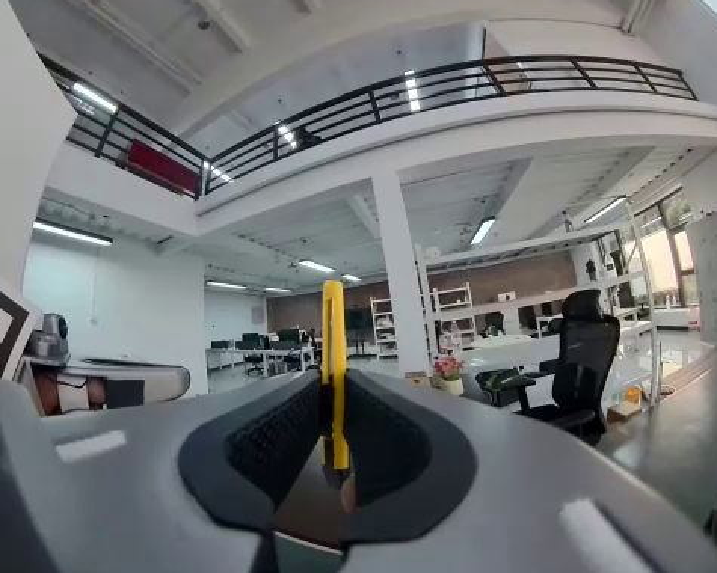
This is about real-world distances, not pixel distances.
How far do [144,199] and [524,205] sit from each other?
4686 mm

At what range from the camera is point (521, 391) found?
3.678 ft

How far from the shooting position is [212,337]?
4.13 m

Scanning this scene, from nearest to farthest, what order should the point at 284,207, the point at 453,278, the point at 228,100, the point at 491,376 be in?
the point at 491,376, the point at 284,207, the point at 228,100, the point at 453,278

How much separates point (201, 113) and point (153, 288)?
110.17 inches

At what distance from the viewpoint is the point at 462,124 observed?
137.1cm

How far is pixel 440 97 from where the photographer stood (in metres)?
1.71

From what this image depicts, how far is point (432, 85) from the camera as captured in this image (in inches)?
64.80

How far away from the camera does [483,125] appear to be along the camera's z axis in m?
1.34

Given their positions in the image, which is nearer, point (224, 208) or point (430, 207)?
point (224, 208)

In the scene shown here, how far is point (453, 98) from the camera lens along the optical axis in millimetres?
1722

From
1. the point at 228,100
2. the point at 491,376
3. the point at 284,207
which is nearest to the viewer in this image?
the point at 491,376

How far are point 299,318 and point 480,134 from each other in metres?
4.46

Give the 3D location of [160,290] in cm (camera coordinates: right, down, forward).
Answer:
(-279.8, 10.8, 255.3)

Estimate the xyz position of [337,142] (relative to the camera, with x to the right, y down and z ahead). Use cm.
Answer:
(-15.2, -113.8, 157.7)

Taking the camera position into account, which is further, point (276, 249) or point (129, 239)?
point (276, 249)

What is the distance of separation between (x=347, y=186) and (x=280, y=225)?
1.38 meters

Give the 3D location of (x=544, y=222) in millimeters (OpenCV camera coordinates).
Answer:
(3420, -1093, 3459)

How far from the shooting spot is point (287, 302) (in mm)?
4881

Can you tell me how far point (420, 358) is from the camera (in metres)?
1.40

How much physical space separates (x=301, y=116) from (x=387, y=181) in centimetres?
140.4

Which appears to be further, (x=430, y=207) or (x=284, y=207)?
(x=430, y=207)

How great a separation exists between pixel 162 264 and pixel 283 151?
239.5cm
